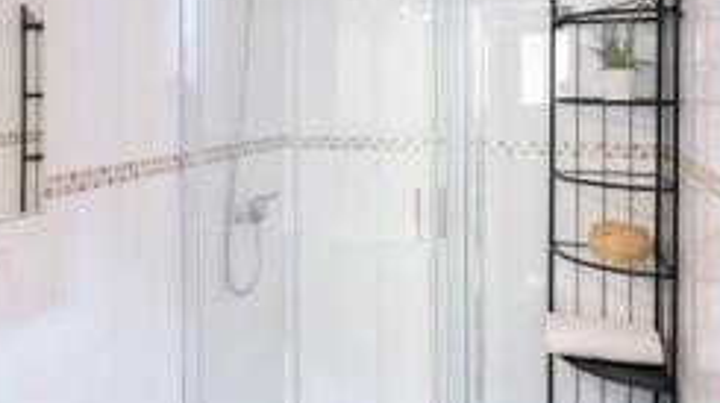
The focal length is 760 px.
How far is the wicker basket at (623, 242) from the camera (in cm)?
254.7
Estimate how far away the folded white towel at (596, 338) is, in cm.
252.5
